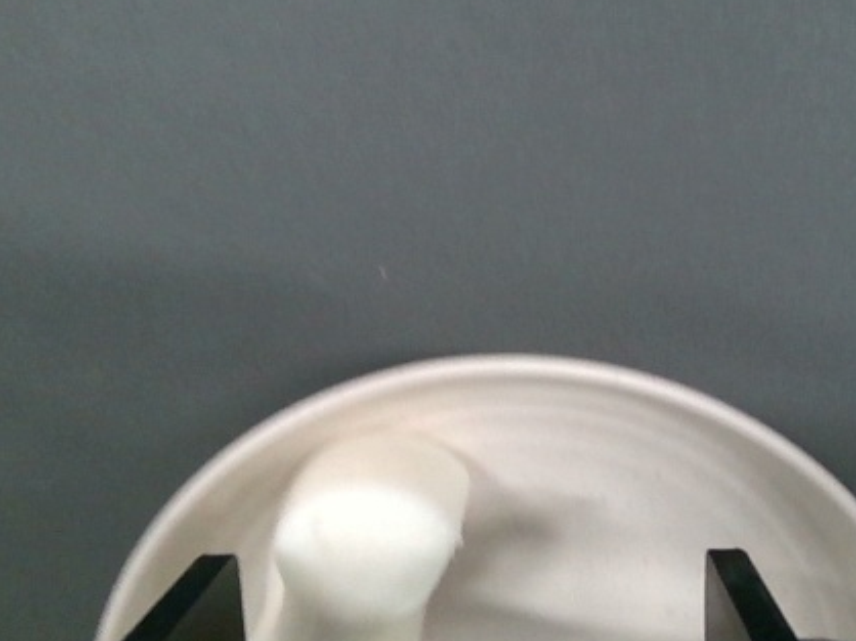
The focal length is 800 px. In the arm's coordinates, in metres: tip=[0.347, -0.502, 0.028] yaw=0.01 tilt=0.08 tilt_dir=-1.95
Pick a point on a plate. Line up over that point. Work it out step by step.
Plate: pixel (685, 502)
Going straight down, the gripper lands at: (488, 537)
Gap right in the image ≈ 0.047 m
Gap up in the image ≈ 0.011 m
Image right, in the arm's axes = (cos(yaw), sin(yaw)) = (cos(0.01), sin(0.01)) = (1.000, 0.010)
Image up, in the arm's axes = (-sin(yaw), cos(yaw)) = (-0.010, 1.000)
Move = gap right * image right + gap up * image up = 0.047 * (1.000, 0.010) + 0.011 * (-0.010, 1.000) = (0.047, 0.011) m
New position = tip + move = (0.347, -0.502) + (0.047, 0.011) = (0.394, -0.491) m
Length of the move = sqrt(0.047^2 + 0.011^2) = 0.048 m
Lined up to begin with (within 0.02 m)? 0.048 >= 0.02, so no
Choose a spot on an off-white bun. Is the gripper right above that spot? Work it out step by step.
Off-white bun: pixel (357, 594)
Going straight down, the gripper lands at: (488, 537)
Gap right in the image ≈ -0.025 m
Gap up in the image ≈ 0.003 m
Image right, in the arm's axes = (cos(yaw), sin(yaw)) = (cos(0.01), sin(0.01)) = (1.000, 0.010)
Image up, in the arm's axes = (-sin(yaw), cos(yaw)) = (-0.010, 1.000)
Move = gap right * image right + gap up * image up = -0.025 * (1.000, 0.010) + 0.003 * (-0.010, 1.000) = (-0.025, 0.003) m
New position = tip + move = (0.347, -0.502) + (-0.025, 0.003) = (0.322, -0.499) m
Length of the move = sqrt((-0.025)^2 + 0.003^2) = 0.025 m
Lined up (within 0.02 m)? 0.025 >= 0.02, so no
